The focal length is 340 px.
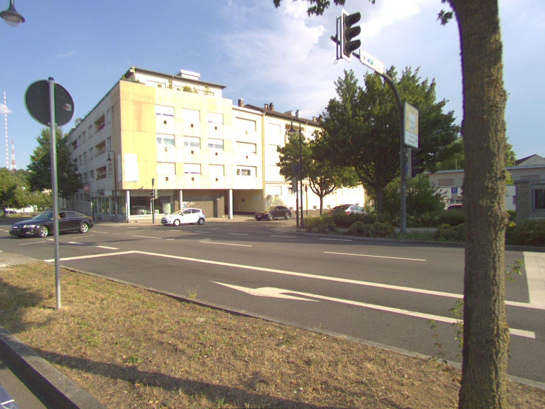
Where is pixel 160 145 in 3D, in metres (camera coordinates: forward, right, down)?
(33.13, -11.22, -5.72)

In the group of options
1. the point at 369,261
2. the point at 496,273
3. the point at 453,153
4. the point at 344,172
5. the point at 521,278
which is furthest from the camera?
the point at 344,172

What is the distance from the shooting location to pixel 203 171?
36.0 meters

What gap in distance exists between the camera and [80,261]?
930 cm

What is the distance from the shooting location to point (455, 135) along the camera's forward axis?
58.1 feet

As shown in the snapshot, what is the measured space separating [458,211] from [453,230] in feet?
12.9

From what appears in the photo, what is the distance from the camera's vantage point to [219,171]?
37.5 metres

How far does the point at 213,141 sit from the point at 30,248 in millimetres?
25870

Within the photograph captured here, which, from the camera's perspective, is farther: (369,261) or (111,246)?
(111,246)

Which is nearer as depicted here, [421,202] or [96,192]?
[421,202]

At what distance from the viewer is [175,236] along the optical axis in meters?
18.4

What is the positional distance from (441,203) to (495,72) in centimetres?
1993

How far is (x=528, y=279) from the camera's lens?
6867mm

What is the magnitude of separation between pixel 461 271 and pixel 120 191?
103 ft

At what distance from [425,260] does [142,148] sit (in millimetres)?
28864

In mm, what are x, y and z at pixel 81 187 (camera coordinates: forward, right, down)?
(42204, -24637, -2097)

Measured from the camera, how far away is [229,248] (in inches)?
488

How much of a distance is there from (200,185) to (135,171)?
701 cm

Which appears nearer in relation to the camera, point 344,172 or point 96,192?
point 344,172

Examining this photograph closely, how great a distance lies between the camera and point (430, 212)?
18003mm

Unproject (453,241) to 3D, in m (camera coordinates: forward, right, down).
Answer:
(12.32, 6.29, 1.25)

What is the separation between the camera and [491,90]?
1.80 metres

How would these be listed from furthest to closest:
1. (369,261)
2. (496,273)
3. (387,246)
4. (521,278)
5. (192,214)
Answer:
(192,214)
(387,246)
(369,261)
(496,273)
(521,278)
